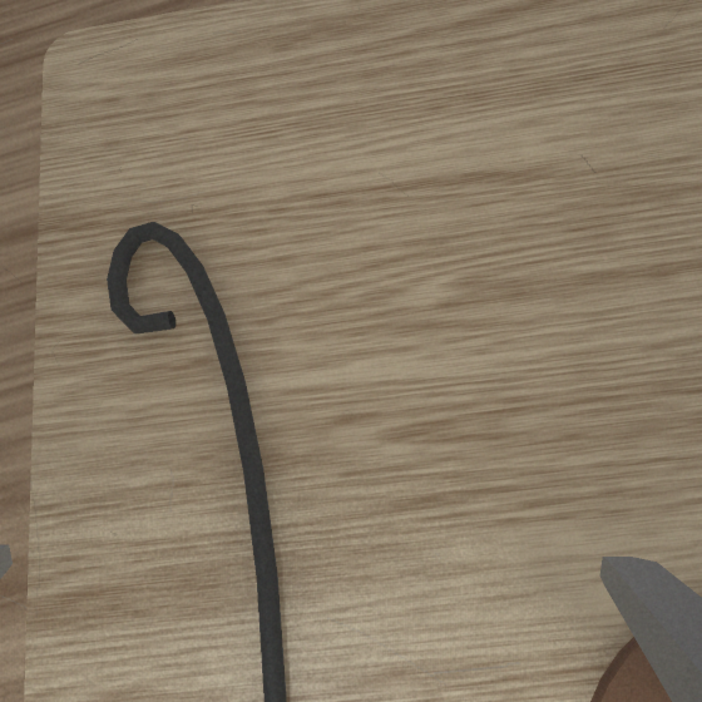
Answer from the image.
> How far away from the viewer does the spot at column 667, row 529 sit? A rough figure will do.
0.12 m
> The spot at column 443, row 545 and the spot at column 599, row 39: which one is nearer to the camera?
the spot at column 443, row 545
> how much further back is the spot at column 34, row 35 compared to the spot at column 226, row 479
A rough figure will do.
0.04 m
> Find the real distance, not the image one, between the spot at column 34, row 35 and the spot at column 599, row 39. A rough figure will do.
0.18 m
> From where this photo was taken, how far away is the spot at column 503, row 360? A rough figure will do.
0.13 m
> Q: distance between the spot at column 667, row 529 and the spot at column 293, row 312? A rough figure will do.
0.11 m
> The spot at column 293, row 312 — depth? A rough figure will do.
0.14 m
